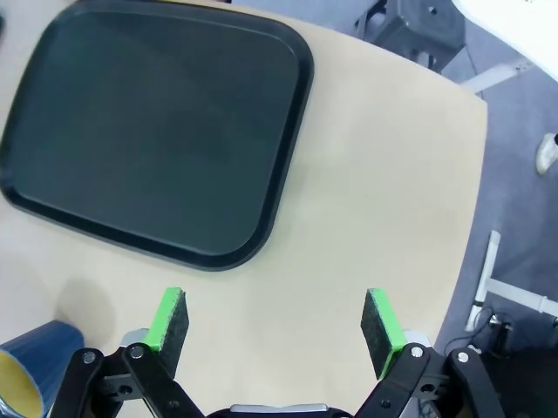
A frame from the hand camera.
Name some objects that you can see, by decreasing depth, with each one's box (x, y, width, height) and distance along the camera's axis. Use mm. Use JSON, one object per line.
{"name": "gray plastic stool", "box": [356, 0, 109, 72], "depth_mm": 818}
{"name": "white table", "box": [0, 0, 487, 413], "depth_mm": 327}
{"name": "black tray", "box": [0, 0, 313, 270], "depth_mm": 298}

